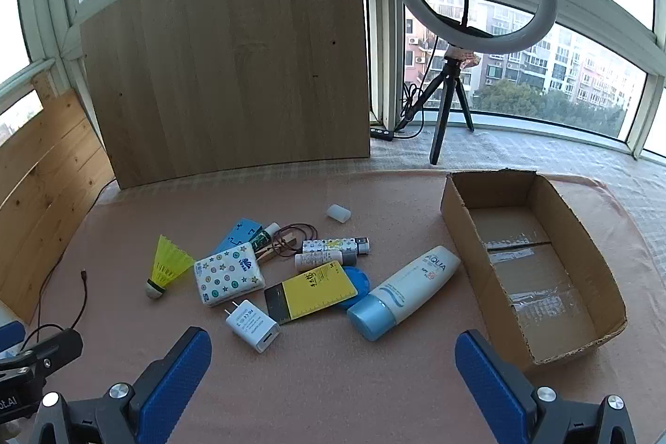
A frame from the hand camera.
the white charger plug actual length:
5.2 cm
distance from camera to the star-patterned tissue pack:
31.1 cm
